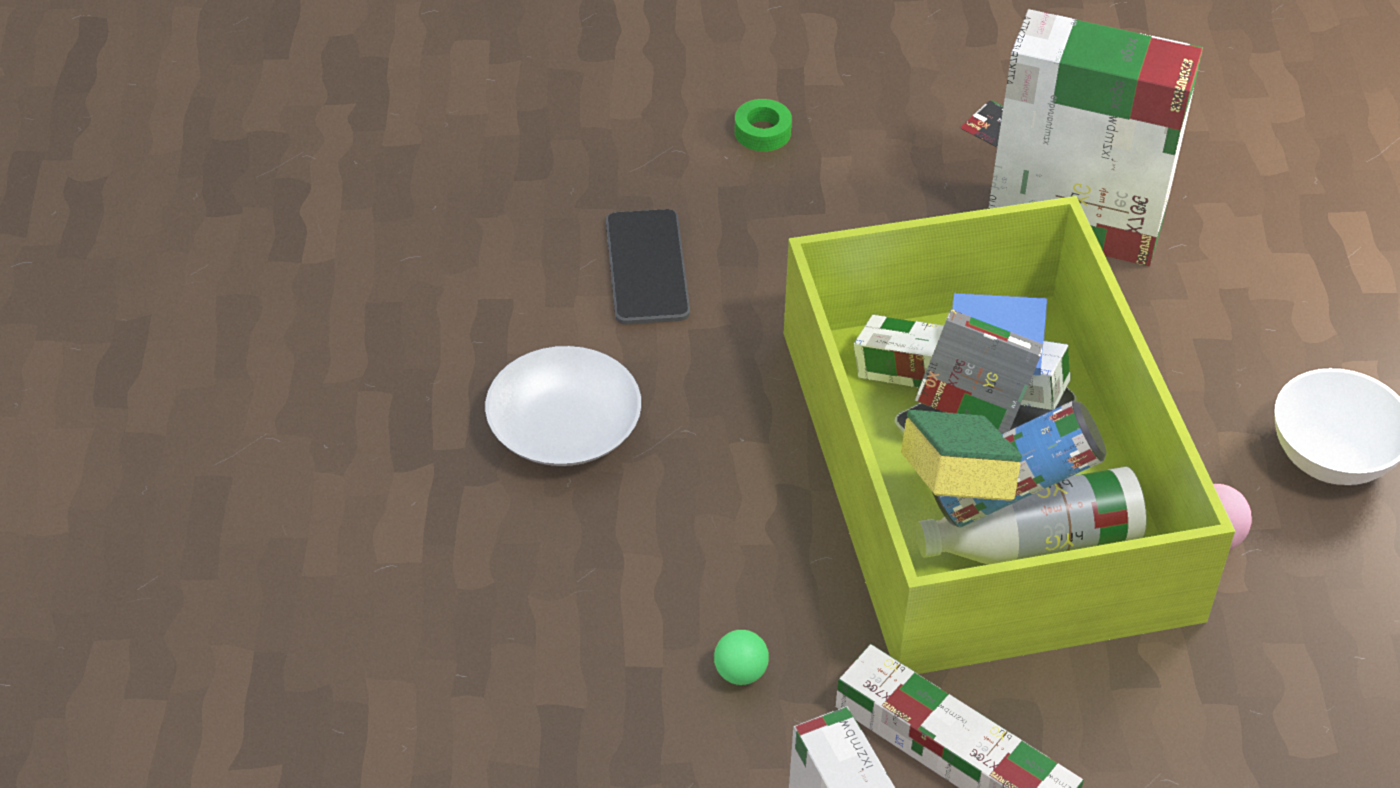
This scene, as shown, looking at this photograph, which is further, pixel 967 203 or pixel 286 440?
pixel 967 203

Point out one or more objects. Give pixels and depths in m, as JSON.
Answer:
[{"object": "bottle", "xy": [1047, 521], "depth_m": 1.789}]

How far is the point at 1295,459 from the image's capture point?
1.86m

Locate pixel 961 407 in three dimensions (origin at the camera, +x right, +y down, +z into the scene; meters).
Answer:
(0.218, 0.011, 1.851)

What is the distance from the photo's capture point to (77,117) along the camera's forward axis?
2184 mm

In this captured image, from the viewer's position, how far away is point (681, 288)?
6.644ft

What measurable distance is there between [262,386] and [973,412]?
0.62 m

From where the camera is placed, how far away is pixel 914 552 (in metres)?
1.83

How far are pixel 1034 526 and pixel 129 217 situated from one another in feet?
2.97

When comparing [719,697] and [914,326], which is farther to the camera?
[914,326]

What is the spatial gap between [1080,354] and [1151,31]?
474mm

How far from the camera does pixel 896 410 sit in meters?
1.94

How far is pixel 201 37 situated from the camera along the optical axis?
2.27 metres

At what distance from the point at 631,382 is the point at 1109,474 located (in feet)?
1.36

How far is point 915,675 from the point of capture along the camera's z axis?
1.71m

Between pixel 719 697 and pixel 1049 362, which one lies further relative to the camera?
pixel 1049 362

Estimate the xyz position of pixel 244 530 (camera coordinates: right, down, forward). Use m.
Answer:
(-0.379, 0.114, 1.847)

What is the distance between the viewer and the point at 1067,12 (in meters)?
2.31
